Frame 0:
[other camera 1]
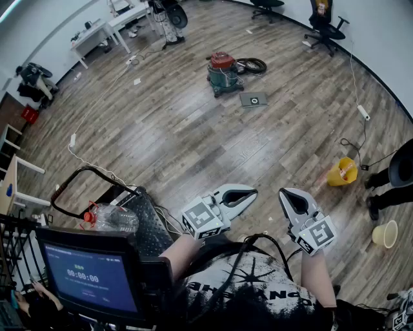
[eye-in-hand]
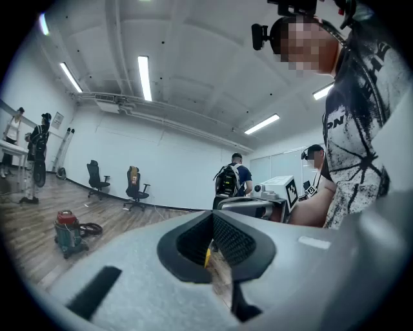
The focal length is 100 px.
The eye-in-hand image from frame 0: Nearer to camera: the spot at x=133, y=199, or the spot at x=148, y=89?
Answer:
The spot at x=148, y=89
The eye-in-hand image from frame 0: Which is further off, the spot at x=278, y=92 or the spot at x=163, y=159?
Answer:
The spot at x=163, y=159
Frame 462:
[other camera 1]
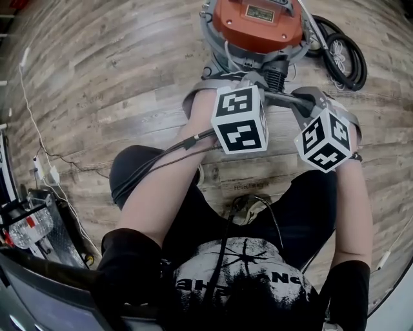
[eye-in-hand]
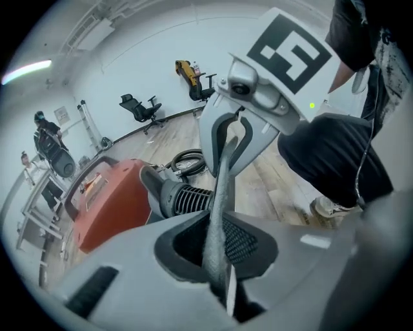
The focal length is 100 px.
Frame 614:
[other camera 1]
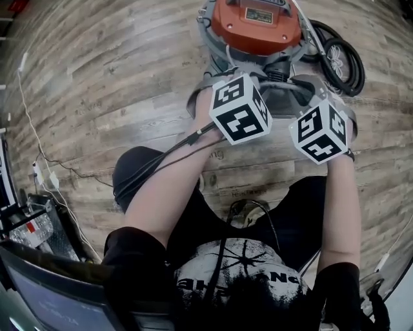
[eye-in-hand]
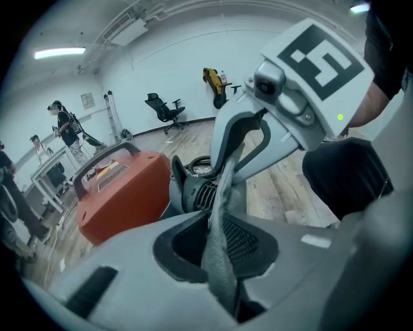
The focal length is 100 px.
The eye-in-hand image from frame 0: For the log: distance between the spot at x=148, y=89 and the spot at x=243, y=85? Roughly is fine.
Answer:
2.5 m
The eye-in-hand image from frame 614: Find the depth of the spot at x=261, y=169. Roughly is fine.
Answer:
0.1 m
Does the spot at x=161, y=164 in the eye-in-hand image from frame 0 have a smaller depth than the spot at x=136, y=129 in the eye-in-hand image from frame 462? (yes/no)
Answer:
No
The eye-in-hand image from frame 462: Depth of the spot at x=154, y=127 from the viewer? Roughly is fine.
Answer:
2.2 m
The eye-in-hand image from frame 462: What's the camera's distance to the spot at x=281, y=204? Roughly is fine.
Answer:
0.4 m
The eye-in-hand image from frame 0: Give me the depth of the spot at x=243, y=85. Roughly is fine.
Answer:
2.2 m
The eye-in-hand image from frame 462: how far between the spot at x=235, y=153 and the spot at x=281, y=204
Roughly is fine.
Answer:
0.5 m
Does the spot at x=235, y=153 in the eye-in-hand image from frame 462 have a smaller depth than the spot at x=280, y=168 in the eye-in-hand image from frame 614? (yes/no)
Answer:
Yes
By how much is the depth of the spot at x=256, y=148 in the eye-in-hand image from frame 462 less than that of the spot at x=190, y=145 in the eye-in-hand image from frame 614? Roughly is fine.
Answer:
1.1 m
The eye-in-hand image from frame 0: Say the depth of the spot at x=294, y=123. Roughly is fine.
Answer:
2.5 m
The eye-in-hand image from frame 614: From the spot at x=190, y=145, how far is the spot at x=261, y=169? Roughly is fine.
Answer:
1.2 m
